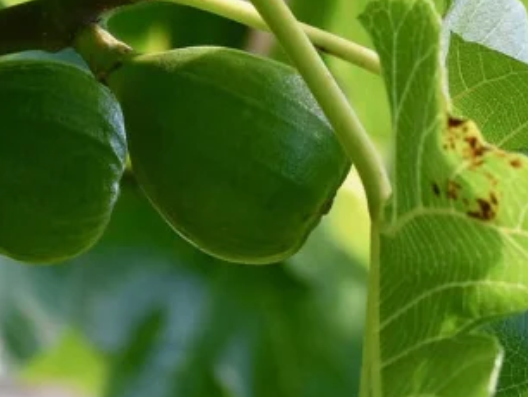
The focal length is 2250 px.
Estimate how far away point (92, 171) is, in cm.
39.4
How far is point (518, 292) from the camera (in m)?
0.35
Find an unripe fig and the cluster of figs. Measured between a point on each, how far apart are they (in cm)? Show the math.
Unripe fig: at (230, 149), depth: about 38.2 cm
Cluster of figs: at (30, 149), depth: about 39.5 cm
Difference across the image: about 3.4 cm
Depth difference = 39.5 - 38.2 = 1.3 cm
Distance = sqrt(difference across the image^2 + depth difference^2) = sqrt(3.4^2 + 1.3^2) = 3.6 cm
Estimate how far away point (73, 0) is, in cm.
40.0
